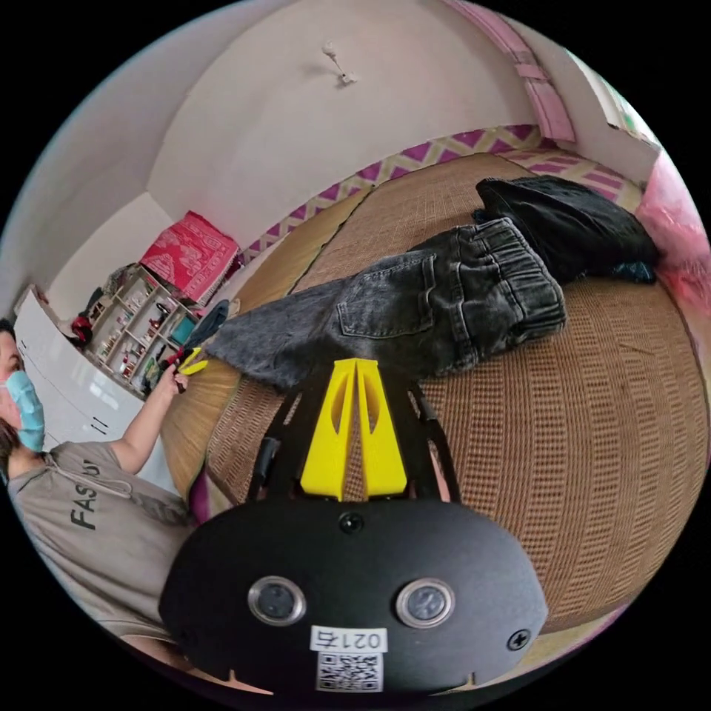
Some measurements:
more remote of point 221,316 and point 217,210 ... Point 217,210
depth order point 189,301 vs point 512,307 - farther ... Point 189,301
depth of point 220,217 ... 170.5 cm
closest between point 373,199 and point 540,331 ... Point 540,331
